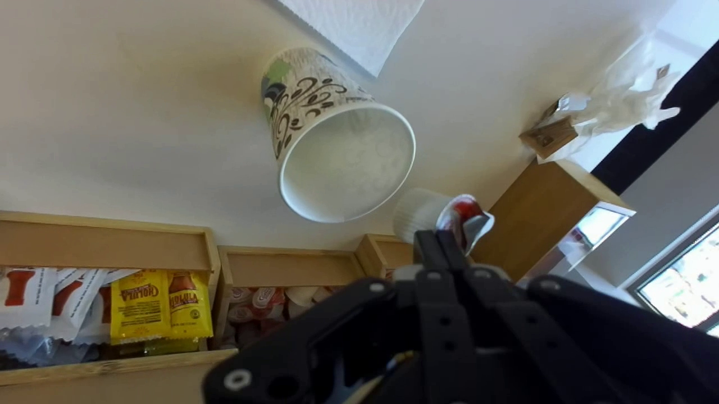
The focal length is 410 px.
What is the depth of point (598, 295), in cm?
11.5
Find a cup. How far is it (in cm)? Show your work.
Pixel: (343, 138)
Opposite edges: (261, 96), (390, 196)
Size in the image = √((390 - 261)² + (196 - 96)²) = 163 px
True size ≈ 11.8 cm
Distance from the camera = focal length × true size / size in the image = 410 × 11.8 / 163 = 29.7 cm
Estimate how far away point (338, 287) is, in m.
0.468
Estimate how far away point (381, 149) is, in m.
0.295
